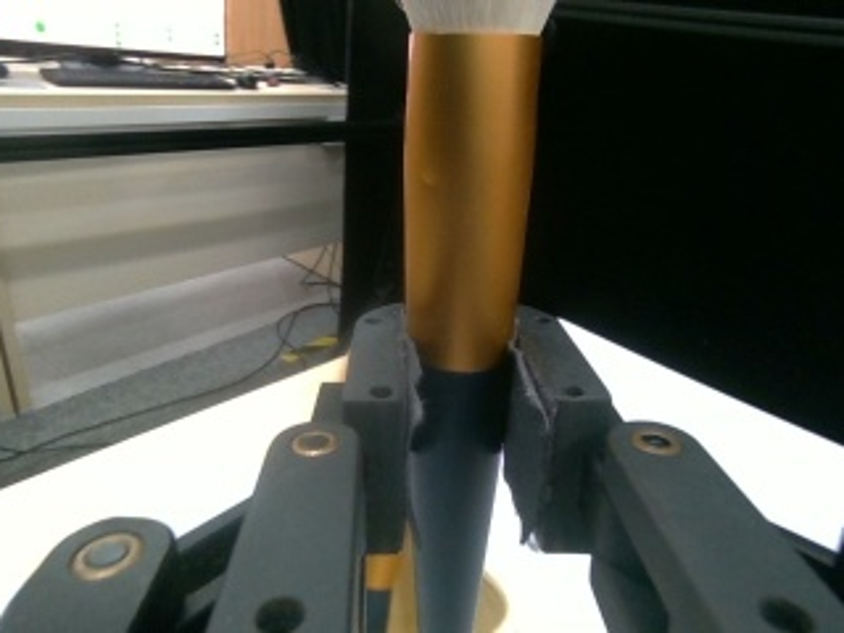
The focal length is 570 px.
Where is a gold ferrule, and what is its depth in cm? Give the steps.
Position in the image: (473, 69)
Edge pixels: (452, 370), (476, 36)
Span in the image = √((476 - 452)² + (370 - 36)²) = 335 px
Physical span ≈ 4.8 cm
Distance from the camera = focal length · physical span / span in the image = 570 · 4.8 / 335 = 8.2 cm
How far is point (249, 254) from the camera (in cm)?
165.6
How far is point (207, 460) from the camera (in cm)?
41.0
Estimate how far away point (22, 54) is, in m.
1.352
